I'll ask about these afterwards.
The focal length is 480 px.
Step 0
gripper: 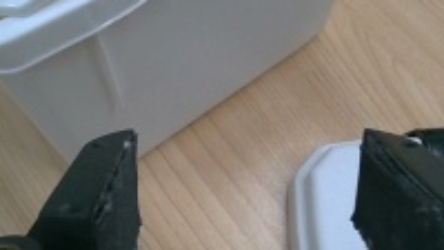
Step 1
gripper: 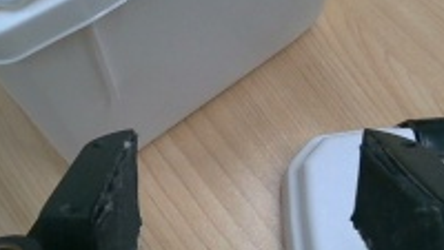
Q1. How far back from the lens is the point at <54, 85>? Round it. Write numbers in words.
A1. Fifteen centimetres

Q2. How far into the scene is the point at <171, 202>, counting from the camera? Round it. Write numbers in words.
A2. Twenty-three centimetres

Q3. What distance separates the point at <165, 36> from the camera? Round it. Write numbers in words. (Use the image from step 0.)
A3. Sixteen centimetres

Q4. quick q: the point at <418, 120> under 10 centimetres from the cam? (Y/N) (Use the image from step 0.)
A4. N

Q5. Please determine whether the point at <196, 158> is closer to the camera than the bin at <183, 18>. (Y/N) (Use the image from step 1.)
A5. N

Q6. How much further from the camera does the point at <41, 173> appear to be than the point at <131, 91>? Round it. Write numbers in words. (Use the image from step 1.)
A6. Five centimetres

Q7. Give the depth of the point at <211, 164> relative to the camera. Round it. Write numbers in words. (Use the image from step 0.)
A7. Twenty-four centimetres

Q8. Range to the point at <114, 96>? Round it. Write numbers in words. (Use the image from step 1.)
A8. Eighteen centimetres

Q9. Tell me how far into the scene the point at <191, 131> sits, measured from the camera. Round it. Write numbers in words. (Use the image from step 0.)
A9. Twenty-five centimetres

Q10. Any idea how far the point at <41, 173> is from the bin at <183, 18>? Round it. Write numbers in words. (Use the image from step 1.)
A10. Twelve centimetres

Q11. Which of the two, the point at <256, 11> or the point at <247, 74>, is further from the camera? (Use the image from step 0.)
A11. The point at <247, 74>

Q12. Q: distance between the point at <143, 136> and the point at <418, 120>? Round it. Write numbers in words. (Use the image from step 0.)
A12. Fourteen centimetres

